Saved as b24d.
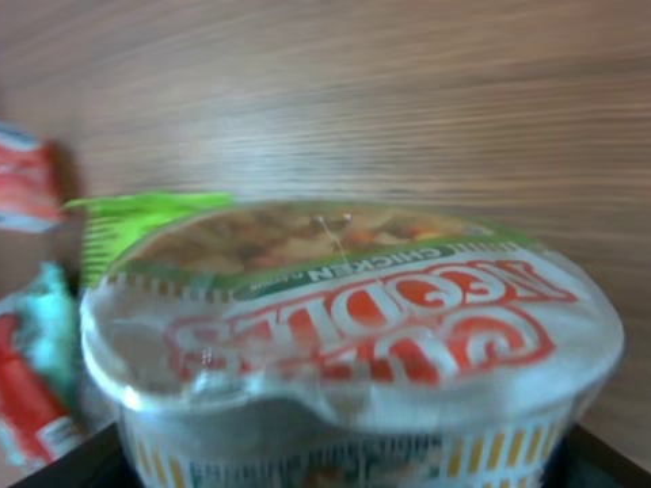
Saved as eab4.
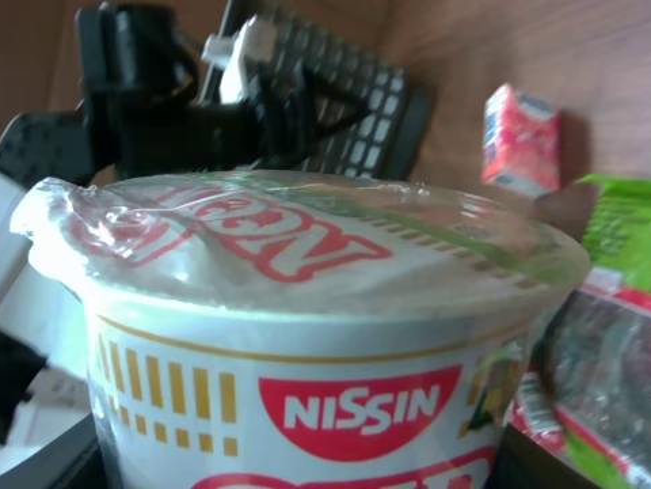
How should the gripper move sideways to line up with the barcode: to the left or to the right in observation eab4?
right
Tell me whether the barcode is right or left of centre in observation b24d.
left
